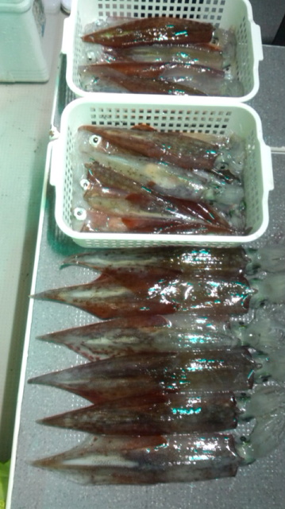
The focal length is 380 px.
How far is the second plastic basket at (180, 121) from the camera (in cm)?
57.2
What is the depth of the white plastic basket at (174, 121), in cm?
57.2
